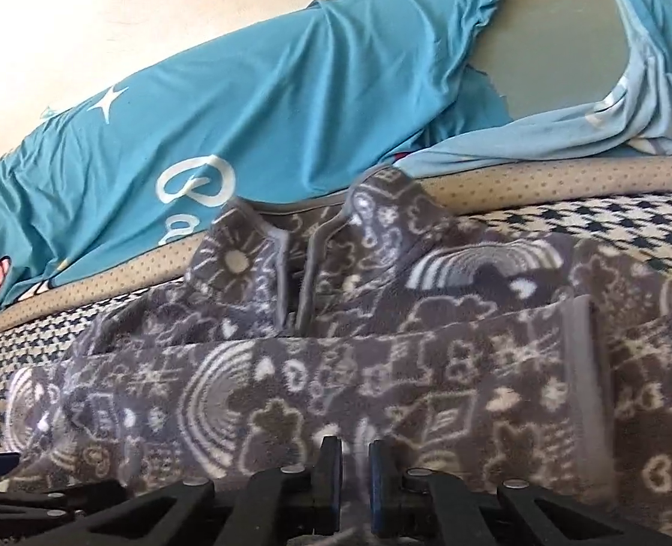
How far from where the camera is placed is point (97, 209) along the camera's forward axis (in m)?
0.387

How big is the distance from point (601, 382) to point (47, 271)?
48.3 centimetres

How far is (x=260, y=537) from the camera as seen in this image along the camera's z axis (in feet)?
0.207

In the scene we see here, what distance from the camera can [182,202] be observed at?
36.3 centimetres

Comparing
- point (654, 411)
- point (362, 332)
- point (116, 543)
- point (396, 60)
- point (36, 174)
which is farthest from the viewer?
point (36, 174)

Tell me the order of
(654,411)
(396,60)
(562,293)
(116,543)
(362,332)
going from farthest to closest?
(396,60), (362,332), (562,293), (654,411), (116,543)

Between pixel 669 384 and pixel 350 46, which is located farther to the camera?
pixel 350 46

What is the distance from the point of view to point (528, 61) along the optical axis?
0.288 metres

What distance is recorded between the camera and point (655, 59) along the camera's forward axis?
0.252 meters

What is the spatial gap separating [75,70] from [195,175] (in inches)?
9.59

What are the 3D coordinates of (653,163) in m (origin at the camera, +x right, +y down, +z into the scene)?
(0.232, -0.092, 0.266)

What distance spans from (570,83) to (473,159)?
0.104 m

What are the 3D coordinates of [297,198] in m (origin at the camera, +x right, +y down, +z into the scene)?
(-0.030, -0.059, 0.348)

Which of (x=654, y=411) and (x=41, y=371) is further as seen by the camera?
(x=41, y=371)

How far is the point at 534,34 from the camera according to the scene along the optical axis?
0.281 meters

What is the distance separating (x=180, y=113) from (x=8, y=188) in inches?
9.08

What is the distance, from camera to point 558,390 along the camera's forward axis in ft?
0.461

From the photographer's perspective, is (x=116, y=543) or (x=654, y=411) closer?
(x=116, y=543)

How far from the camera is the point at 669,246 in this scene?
215 millimetres

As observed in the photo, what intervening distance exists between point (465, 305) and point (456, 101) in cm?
16.5

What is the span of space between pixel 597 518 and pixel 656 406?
0.298 ft

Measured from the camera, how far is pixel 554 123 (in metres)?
0.288

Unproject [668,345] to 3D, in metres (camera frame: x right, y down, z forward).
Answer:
(0.127, 0.023, 0.136)
